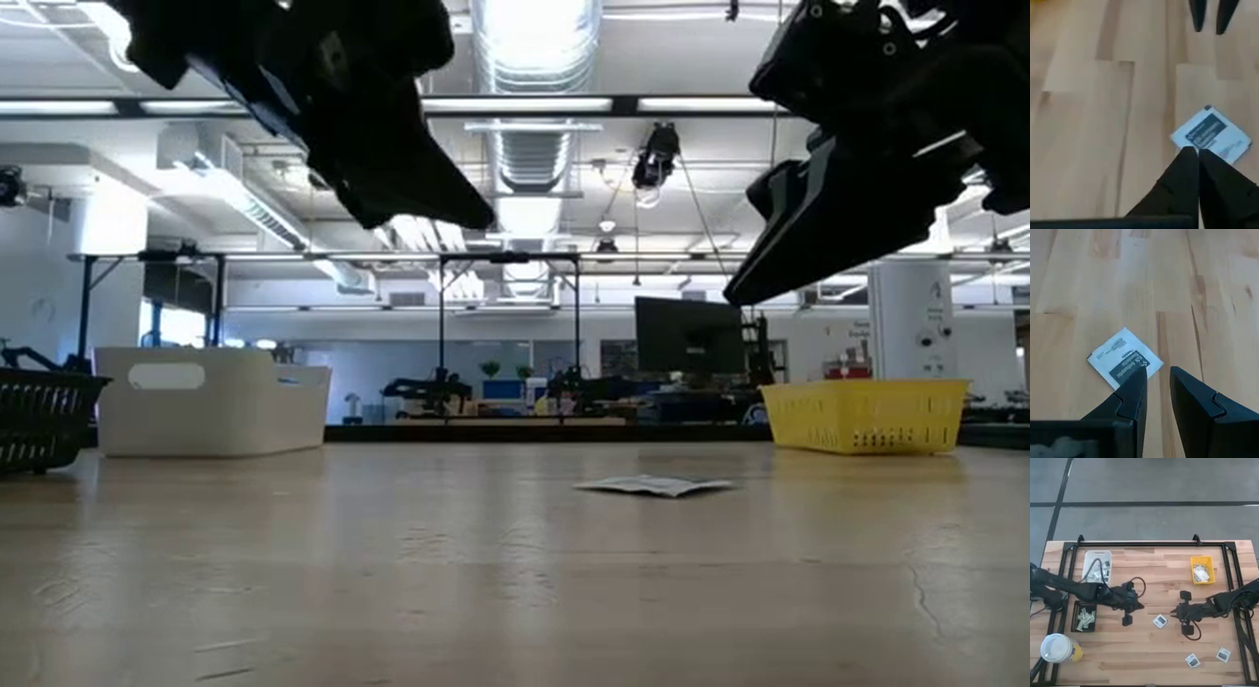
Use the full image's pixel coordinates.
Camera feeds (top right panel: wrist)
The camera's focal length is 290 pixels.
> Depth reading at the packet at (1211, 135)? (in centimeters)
26.1
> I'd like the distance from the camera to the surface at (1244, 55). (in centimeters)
31.4
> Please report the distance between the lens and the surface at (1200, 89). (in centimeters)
29.1
